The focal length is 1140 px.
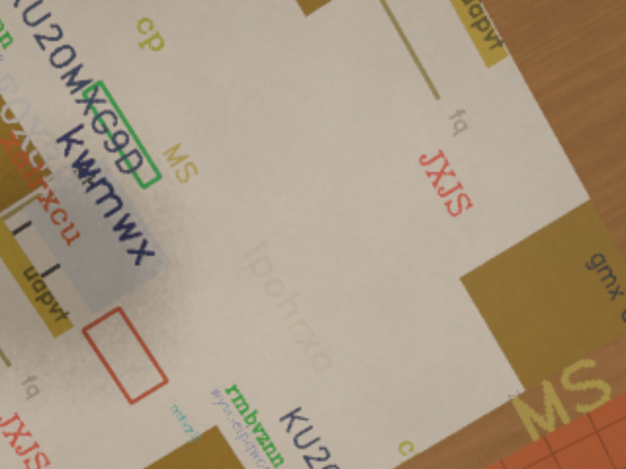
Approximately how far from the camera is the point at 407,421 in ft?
1.15

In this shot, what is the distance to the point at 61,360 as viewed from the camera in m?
0.34

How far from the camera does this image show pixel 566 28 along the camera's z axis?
1.116 feet

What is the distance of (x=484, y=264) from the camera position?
34.7cm

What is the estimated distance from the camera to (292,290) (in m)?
0.34

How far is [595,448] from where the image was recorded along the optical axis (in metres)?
0.36

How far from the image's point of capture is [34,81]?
32.4cm

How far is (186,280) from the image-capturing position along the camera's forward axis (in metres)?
0.34
